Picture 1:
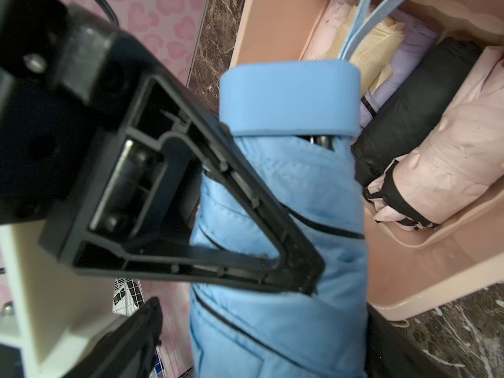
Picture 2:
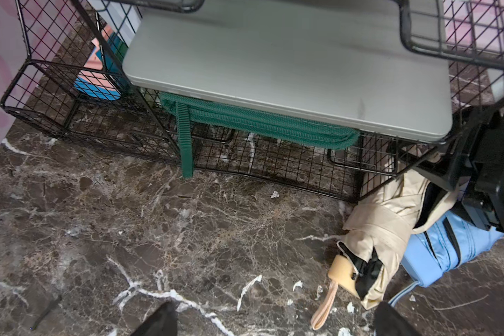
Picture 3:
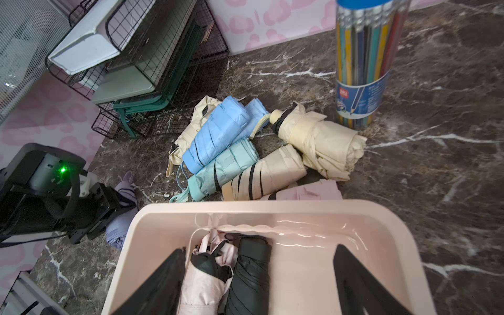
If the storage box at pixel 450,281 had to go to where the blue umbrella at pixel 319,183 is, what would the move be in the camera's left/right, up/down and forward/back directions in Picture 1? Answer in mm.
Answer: 108 mm left, then 59 mm up, then 69 mm back
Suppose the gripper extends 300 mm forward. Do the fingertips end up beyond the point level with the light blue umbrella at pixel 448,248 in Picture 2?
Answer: Yes
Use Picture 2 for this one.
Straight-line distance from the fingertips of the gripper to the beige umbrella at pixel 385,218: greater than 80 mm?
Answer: Yes
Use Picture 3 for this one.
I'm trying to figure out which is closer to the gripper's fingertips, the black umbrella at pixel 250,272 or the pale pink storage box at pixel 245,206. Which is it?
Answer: The pale pink storage box
